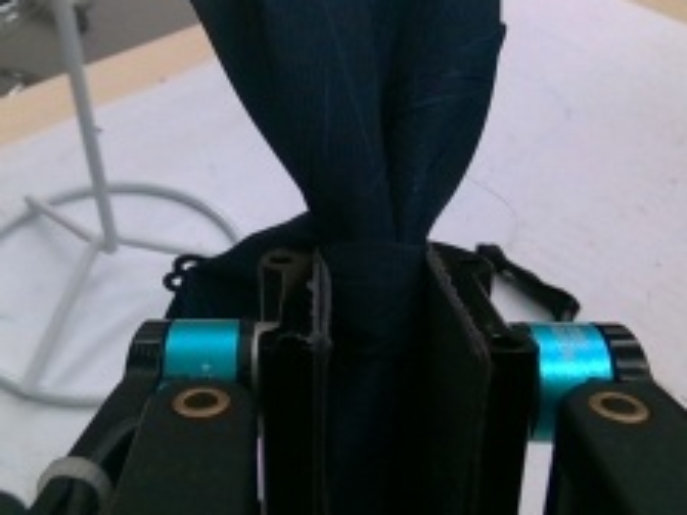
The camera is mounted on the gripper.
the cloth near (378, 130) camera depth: 82 mm.
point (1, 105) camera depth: 430 mm.
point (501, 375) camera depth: 73 mm.
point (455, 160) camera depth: 87 mm.
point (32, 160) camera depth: 363 mm.
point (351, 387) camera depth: 84 mm.
